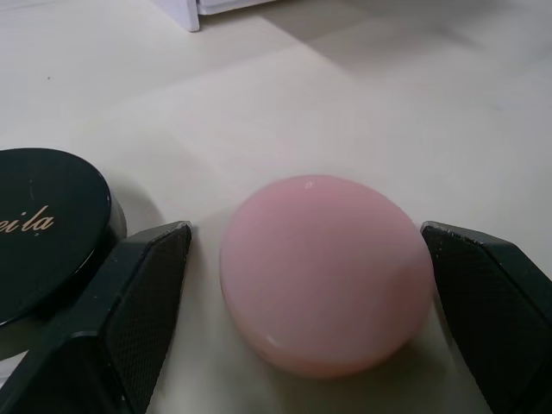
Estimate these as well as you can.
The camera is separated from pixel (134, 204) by 5 inches.
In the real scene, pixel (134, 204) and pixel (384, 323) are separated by 3 inches, point to point.
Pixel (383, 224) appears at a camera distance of 3 inches.
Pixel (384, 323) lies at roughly 3 inches from the camera.
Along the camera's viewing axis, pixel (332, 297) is 3 inches out.
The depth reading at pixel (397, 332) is 3 inches.
